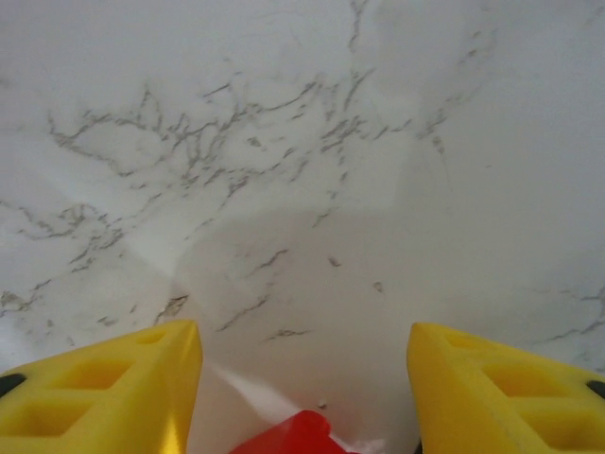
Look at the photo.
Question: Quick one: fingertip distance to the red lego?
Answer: 2.3 cm

